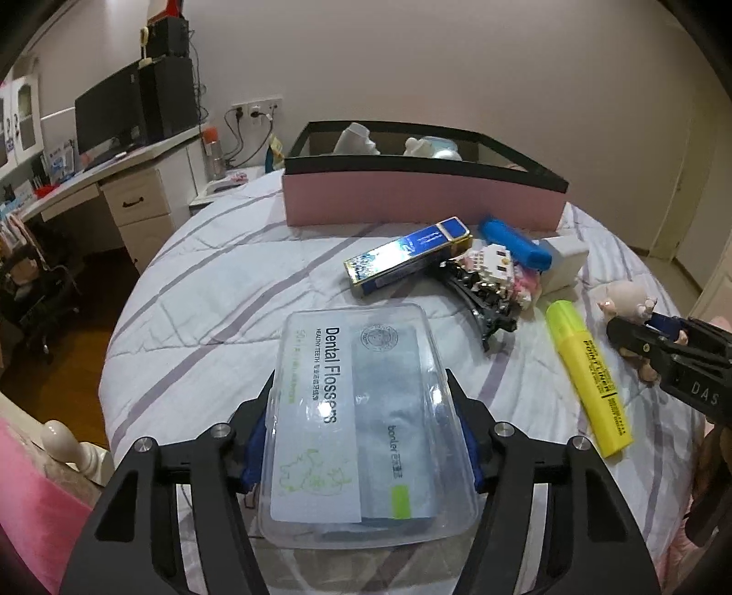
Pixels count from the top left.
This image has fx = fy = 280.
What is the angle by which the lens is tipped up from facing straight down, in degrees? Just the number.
47
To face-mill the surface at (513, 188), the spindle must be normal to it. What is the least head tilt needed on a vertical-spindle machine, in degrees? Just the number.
88
